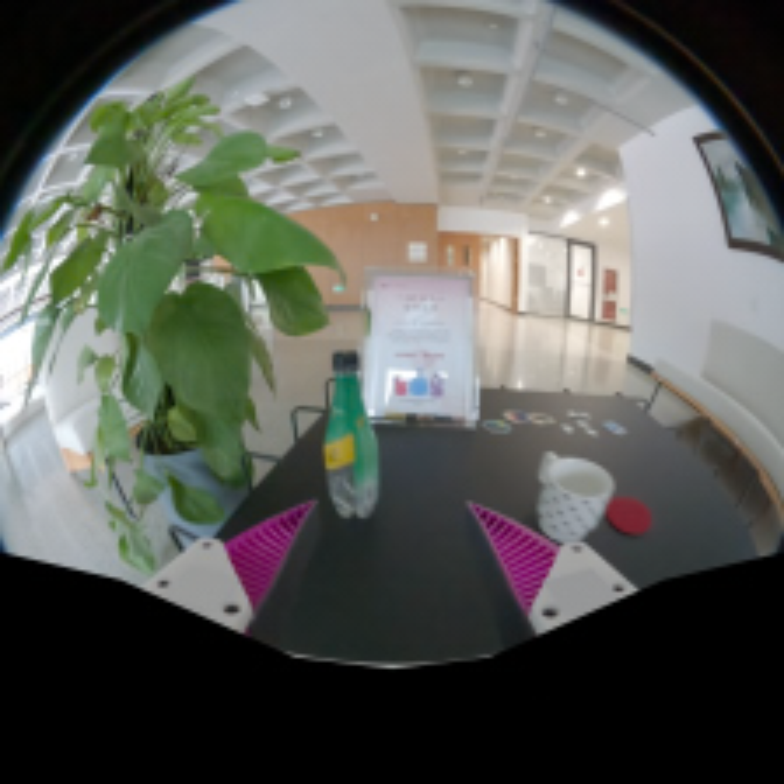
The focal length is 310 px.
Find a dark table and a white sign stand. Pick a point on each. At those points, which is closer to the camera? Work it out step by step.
Dark table: pixel (421, 579), depth ≈ 27.7 cm
White sign stand: pixel (421, 344), depth ≈ 62.7 cm
Depths: 27.7 < 62.7
Closer to the camera: dark table
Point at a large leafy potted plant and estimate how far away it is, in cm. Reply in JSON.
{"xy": [159, 299], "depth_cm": 23.1}
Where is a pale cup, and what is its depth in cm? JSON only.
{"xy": [575, 498], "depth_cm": 27.9}
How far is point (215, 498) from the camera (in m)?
0.48
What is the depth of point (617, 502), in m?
0.35
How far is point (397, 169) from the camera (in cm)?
426.6
